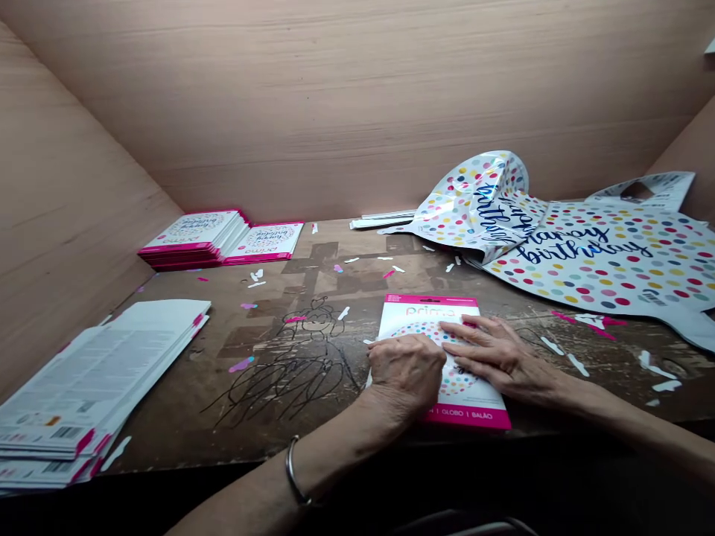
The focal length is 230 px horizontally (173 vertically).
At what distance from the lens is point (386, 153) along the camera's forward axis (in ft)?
1.692

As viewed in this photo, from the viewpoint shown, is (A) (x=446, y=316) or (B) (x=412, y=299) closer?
(A) (x=446, y=316)

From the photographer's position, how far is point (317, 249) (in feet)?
1.766

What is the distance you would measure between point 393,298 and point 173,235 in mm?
502

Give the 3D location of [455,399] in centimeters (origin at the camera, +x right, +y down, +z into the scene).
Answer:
(10.1, 17.9, 23.1)

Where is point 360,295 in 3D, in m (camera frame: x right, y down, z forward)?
(0.006, 0.061, 0.401)

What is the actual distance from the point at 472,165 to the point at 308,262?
1.550 feet

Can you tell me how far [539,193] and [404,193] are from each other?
37.2 centimetres

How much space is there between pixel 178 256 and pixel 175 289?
0.086 m

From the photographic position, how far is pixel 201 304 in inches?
16.57

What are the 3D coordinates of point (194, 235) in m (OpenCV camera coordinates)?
(-0.336, -0.089, 0.531)

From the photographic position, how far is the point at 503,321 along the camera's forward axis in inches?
11.77

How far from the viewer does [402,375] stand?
209 mm

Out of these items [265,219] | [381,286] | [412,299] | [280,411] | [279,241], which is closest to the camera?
[280,411]

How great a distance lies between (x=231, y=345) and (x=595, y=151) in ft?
2.916

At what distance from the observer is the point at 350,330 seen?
0.347 meters

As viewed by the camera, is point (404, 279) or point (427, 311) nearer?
point (427, 311)

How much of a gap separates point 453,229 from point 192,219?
0.604 meters

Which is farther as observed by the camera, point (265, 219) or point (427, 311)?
point (265, 219)

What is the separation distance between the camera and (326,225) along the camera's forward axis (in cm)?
63.0

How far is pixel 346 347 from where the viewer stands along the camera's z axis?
0.326m

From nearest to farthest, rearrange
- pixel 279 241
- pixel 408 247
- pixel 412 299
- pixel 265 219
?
pixel 412 299, pixel 408 247, pixel 279 241, pixel 265 219

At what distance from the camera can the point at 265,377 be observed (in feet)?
1.010
